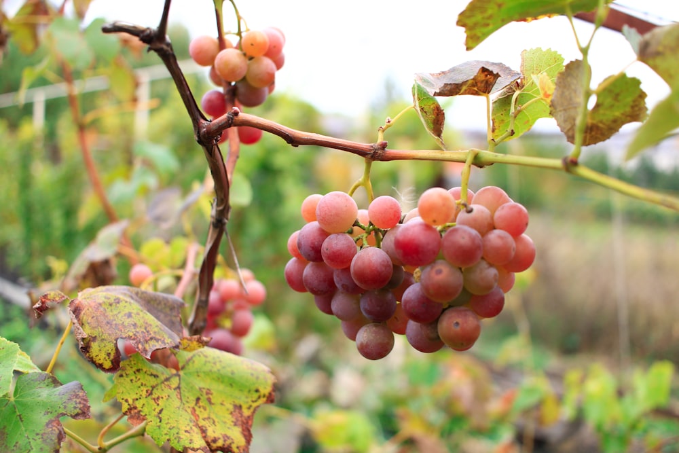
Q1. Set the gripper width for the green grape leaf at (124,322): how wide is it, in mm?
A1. 50 mm.

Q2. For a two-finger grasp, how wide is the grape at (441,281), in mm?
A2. 18 mm.

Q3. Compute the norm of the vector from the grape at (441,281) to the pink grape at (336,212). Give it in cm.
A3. 5.6 cm.

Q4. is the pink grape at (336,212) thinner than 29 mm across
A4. Yes.

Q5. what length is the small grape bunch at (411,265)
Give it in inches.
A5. 4.3 in.

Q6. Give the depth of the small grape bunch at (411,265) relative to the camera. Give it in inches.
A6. 11.5 in.

